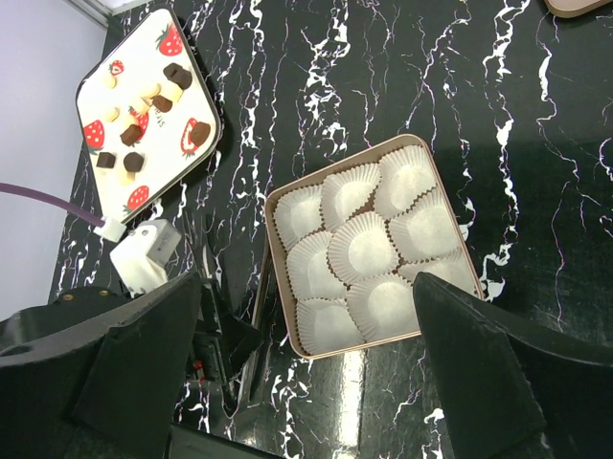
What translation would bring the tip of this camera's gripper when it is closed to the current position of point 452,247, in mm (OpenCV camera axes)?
(133, -7, 196)

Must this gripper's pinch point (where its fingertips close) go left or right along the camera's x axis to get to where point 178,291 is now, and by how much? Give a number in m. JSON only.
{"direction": "left", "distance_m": 0.042}

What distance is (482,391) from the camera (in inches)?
3.54

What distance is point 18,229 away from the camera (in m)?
0.662

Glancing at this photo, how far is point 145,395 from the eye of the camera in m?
0.099

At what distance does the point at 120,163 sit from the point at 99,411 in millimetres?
644

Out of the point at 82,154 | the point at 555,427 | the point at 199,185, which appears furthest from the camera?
the point at 82,154

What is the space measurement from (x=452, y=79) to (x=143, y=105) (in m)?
0.498

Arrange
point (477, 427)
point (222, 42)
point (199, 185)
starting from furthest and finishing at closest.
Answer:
point (222, 42)
point (199, 185)
point (477, 427)

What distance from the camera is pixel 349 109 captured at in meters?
0.462

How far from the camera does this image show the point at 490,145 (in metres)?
0.379

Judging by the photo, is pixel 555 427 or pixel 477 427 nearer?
pixel 555 427

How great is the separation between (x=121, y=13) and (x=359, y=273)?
0.741 m

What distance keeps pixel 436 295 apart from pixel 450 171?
0.992 feet

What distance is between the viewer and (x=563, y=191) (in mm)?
342

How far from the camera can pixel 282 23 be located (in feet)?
1.777

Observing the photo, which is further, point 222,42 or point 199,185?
point 222,42

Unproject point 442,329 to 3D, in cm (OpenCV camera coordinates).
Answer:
(4.1, 3.0, 11.5)

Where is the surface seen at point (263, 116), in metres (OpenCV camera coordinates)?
(-0.065, -0.163, 0.521)

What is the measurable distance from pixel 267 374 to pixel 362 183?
0.808 ft

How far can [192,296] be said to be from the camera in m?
0.140

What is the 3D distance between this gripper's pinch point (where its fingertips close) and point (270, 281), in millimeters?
319

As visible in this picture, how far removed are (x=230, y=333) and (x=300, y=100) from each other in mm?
311

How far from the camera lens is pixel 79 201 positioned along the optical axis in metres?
0.675

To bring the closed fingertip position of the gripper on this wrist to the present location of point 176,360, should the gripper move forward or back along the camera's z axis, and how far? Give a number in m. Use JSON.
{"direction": "back", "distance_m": 0.027}

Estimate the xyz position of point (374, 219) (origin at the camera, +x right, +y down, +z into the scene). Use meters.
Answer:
(0.066, -0.015, 0.388)

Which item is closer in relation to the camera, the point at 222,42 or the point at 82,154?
the point at 222,42
